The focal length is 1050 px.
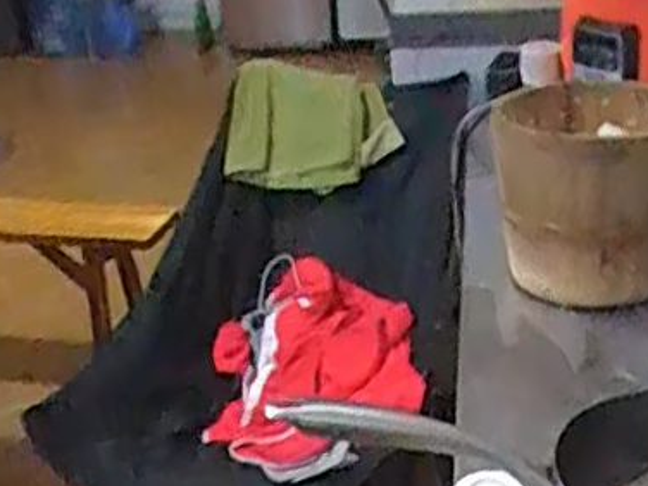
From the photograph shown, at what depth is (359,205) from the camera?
6.263 ft

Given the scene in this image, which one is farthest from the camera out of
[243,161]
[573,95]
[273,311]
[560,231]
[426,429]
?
[243,161]

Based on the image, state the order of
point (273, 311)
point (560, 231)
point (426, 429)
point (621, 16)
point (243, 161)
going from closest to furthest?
point (426, 429), point (560, 231), point (621, 16), point (273, 311), point (243, 161)

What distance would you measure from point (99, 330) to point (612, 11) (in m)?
1.56

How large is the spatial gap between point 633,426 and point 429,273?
95.8 cm

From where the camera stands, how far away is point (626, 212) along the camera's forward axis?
1.03 m

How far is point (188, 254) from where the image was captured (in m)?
1.91

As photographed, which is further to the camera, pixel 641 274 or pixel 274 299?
pixel 274 299

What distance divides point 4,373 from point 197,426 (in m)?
0.86

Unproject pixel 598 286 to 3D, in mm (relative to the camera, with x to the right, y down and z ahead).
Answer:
(288, 46, 1085)

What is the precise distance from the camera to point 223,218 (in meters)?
1.83

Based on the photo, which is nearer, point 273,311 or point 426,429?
point 426,429

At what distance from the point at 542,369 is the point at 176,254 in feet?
3.58

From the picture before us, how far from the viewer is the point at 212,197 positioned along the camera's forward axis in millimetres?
1982

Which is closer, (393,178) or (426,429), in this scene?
(426,429)

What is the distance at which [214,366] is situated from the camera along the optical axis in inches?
68.44

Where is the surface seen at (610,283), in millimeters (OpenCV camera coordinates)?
(300, 42, 1082)

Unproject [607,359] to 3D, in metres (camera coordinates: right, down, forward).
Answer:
(0.273, 0.112, 1.000)

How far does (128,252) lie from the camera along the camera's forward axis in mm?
2206

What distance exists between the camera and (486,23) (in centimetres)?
178.4

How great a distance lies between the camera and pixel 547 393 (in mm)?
969

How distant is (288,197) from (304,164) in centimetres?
6.5

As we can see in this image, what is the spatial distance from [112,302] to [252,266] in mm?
682
